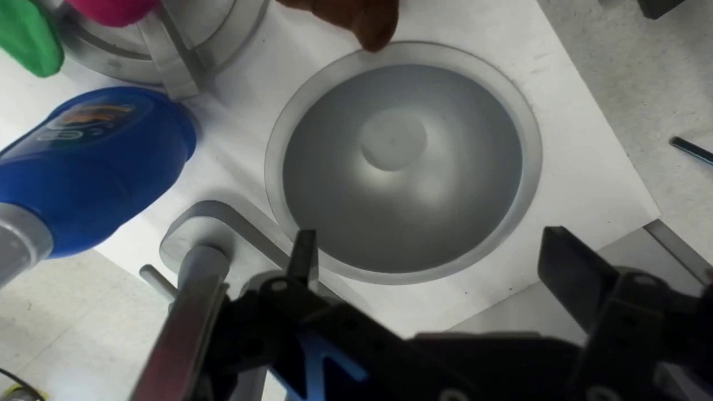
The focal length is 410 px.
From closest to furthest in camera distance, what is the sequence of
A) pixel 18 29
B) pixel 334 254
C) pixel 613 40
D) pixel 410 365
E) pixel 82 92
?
pixel 410 365 < pixel 18 29 < pixel 82 92 < pixel 334 254 < pixel 613 40

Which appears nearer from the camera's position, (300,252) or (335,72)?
(300,252)

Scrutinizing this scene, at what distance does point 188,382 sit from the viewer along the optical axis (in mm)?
81

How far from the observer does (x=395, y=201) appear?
0.949 feet

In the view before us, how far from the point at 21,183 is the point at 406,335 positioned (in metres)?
0.262

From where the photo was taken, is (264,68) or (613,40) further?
(613,40)

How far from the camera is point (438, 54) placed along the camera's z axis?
0.216 m

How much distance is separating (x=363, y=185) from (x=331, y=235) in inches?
1.63

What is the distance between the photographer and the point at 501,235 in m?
0.266

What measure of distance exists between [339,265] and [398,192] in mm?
65

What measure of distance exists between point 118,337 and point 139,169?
1111 millimetres

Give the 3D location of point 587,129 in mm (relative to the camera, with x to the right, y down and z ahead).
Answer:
(133, -41, 237)

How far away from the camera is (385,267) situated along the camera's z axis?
282mm

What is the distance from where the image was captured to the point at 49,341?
109.8cm

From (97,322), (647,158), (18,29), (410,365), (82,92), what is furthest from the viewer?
(97,322)

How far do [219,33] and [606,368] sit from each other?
210mm

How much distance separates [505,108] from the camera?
0.231m

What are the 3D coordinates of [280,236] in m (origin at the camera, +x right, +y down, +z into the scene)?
(-0.050, 0.024, 0.273)

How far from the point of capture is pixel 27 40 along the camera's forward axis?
18.5 centimetres

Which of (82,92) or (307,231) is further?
(82,92)

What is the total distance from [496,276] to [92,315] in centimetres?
110.3

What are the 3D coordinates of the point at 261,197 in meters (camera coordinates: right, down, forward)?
(-0.060, -0.002, 0.259)

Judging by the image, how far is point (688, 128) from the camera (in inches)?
30.14
